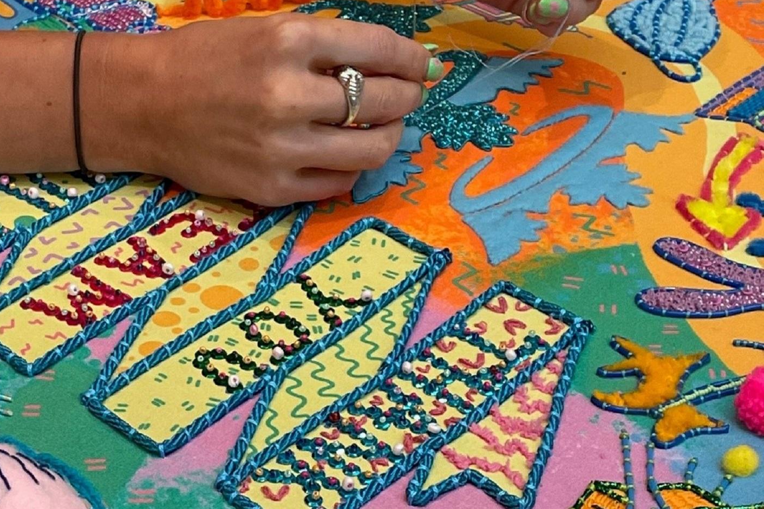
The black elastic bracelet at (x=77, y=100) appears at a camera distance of 73 cm.
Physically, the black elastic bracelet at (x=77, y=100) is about 6 cm in length.
